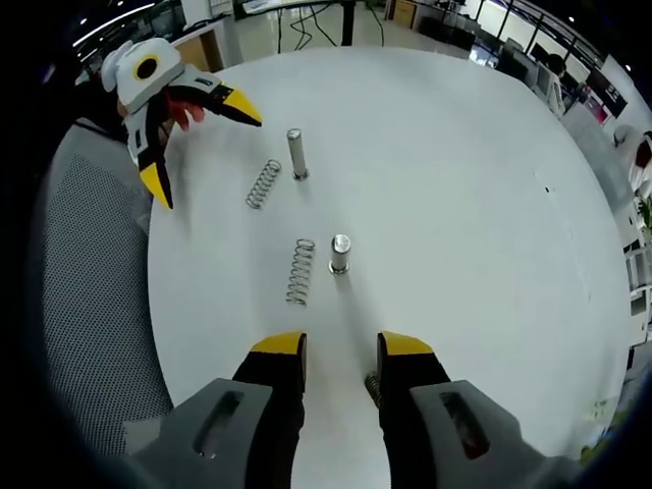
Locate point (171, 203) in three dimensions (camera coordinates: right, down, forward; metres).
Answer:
(-0.147, -0.034, 0.153)

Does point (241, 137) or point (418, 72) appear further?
point (418, 72)

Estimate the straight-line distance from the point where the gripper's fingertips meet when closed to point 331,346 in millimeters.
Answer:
38

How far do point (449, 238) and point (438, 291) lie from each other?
0.055 meters

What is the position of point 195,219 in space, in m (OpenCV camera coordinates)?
(-0.149, -0.023, 0.195)

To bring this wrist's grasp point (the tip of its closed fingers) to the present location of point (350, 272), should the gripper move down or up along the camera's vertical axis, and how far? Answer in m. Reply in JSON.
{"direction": "up", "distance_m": 0.036}

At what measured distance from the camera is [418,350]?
0.244 ft

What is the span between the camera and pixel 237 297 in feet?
0.553

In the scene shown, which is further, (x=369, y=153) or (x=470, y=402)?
(x=369, y=153)

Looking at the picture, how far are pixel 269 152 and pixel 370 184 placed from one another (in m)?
0.121

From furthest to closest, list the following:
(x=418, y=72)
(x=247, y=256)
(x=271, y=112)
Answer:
(x=418, y=72), (x=271, y=112), (x=247, y=256)

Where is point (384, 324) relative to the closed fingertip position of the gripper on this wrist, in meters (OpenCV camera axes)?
(0.037, 0.006, 0.037)

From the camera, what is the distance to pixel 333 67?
0.314 metres

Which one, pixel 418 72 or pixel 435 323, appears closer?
pixel 435 323

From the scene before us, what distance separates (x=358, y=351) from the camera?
154 mm

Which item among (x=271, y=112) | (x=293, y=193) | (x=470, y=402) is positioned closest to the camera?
(x=470, y=402)

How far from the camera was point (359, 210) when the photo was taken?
199 millimetres

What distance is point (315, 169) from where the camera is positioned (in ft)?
0.711

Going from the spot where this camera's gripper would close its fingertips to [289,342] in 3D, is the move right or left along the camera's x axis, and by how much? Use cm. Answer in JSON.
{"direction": "left", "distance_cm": 2.5}

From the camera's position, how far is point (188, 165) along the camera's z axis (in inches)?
8.83

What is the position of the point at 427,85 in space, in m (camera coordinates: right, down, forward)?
(0.178, -0.298, 0.303)

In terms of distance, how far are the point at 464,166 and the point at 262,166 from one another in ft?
0.805

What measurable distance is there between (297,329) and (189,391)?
0.440ft

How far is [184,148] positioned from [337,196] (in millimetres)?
241

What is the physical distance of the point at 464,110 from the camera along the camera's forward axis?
0.920 ft

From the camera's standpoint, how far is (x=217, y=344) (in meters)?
0.152
